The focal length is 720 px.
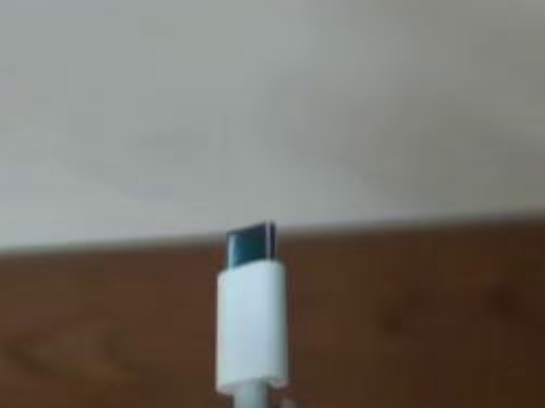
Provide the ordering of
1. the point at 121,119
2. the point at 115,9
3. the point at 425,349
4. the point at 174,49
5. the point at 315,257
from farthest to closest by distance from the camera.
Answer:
the point at 315,257
the point at 425,349
the point at 121,119
the point at 174,49
the point at 115,9

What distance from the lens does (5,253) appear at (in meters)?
0.69

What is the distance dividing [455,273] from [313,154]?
15.9 cm

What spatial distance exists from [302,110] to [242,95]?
0.05 meters

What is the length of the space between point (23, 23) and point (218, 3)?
127 millimetres

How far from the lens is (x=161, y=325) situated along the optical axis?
2.026 feet

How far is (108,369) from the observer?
1.977 feet

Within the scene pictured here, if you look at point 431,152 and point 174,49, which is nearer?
point 174,49

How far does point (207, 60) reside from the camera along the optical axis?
483mm

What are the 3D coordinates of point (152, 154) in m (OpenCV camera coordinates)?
(-0.096, -0.039, 0.567)

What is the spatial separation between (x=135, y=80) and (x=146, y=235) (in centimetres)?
20.9

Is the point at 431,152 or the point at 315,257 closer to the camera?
the point at 431,152

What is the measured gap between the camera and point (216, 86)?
503 millimetres

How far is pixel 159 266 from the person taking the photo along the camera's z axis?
2.137ft

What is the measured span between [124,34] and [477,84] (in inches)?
9.83

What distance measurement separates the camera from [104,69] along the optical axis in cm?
48.7

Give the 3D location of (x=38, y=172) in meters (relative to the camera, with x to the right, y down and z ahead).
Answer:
(-0.196, -0.027, 0.587)

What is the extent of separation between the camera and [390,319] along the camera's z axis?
590 millimetres

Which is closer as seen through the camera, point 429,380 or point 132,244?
point 429,380

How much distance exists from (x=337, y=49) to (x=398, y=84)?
58 millimetres

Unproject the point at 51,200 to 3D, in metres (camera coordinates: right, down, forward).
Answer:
(-0.195, -0.003, 0.621)

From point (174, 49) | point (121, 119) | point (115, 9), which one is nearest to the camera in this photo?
point (115, 9)

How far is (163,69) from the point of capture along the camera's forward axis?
1.600ft
